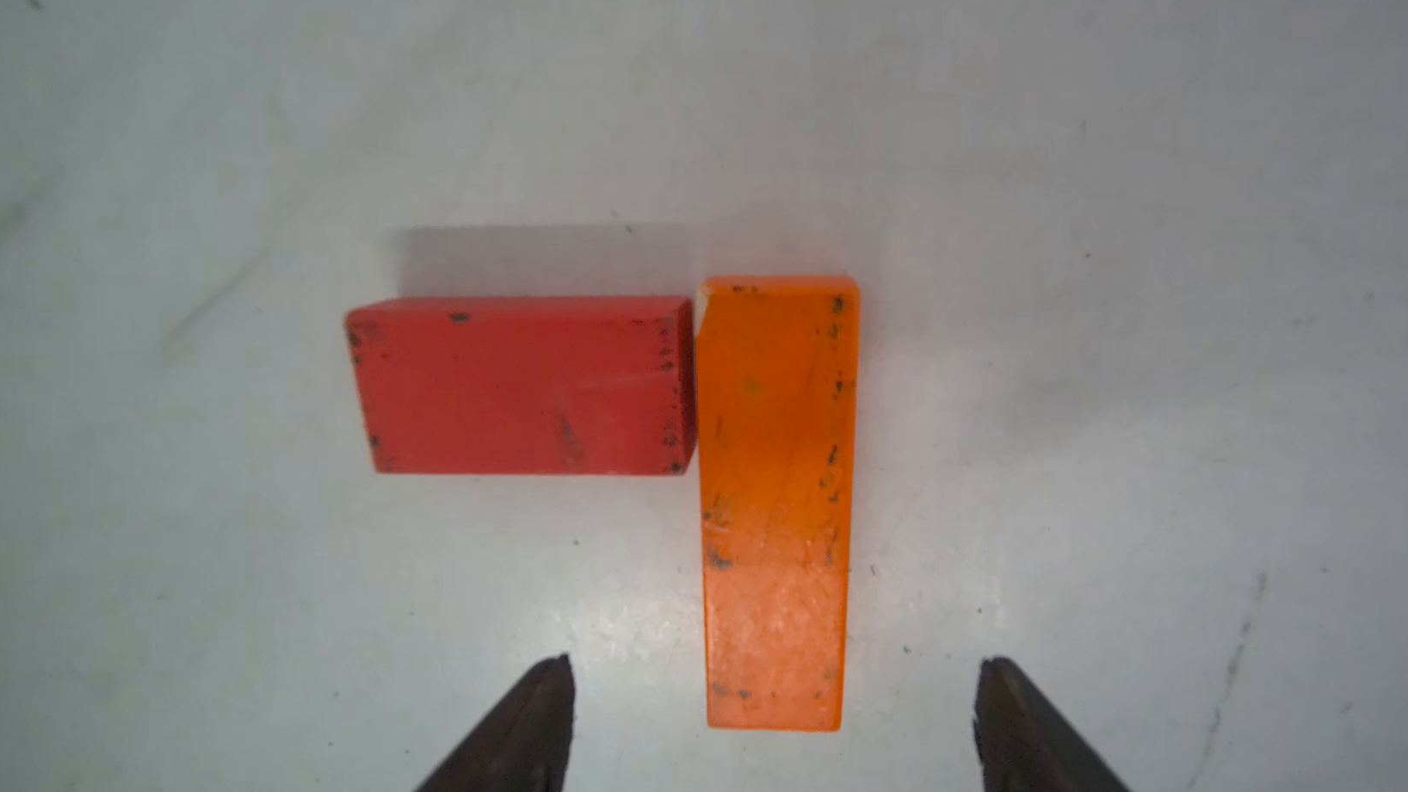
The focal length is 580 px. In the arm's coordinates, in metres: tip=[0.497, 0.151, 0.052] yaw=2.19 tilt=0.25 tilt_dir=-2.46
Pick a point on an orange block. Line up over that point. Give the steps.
Orange block: pixel (775, 505)
Spot straight below the gripper: (780, 626)
Gap right in the picture ≈ -0.001 m
Gap up in the picture ≈ 0.024 m
Picture right, in the arm's axes = (cos(yaw), sin(yaw)) = (cos(2.19), sin(2.19)) = (-0.580, 0.814)
Picture up, in the arm's axes = (-sin(yaw), cos(yaw)) = (-0.814, -0.580)
Move = gap right × picture right + gap up × picture up = -0.001 × (-0.580, 0.814) + 0.024 × (-0.814, -0.580) = (-0.019, -0.015) m
Goal = tip + move = (0.497, 0.151) + (-0.019, -0.015) = (0.478, 0.136) m
Length of the move = √((-0.019)² + (-0.015)²) = 0.024 m
Already lined up (within 0.02 m)? 0.024 ≥ 0.02, so no
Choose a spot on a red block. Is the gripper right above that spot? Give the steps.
Red block: pixel (519, 385)
Spot straight below the gripper: (780, 626)
Gap right in the picture ≈ -0.047 m
Gap up in the picture ≈ 0.044 m
Picture right, in the arm's axes = (cos(yaw), sin(yaw)) = (cos(2.19), sin(2.19)) = (-0.580, 0.814)
Picture up, in the arm's axes = (-sin(yaw), cos(yaw)) = (-0.814, -0.580)
Move = gap right × picture right + gap up × picture up = -0.047 × (-0.580, 0.814) + 0.044 × (-0.814, -0.580) = (-0.009, -0.064) m
Goal = tip + move = (0.497, 0.151) + (-0.009, -0.064) = (0.488, 0.087) m
Length of the move = √((-0.009)² + (-0.064)²) = 0.065 m
Lined up (within 0.02 m)? 0.065 ≥ 0.02, so no
